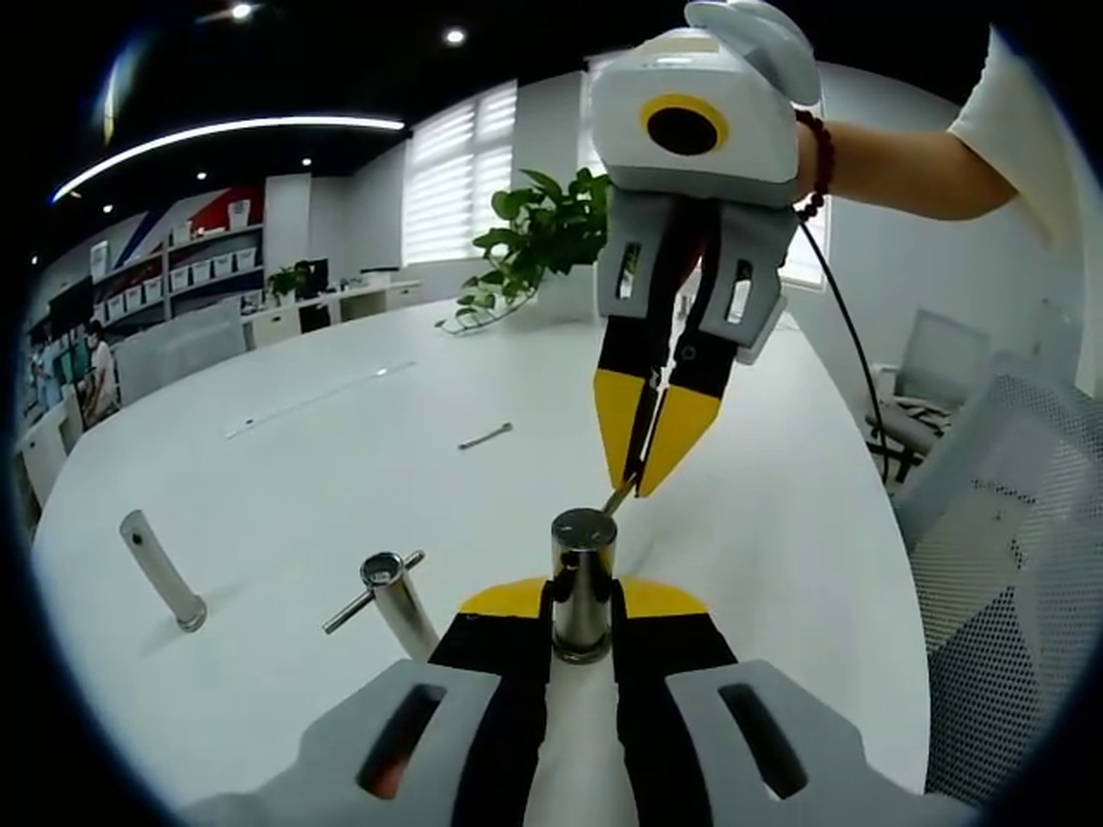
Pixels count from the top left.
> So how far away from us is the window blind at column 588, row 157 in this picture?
Approx. 220.2 centimeters
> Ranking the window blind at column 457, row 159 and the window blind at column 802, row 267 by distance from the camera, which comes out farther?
The window blind at column 457, row 159
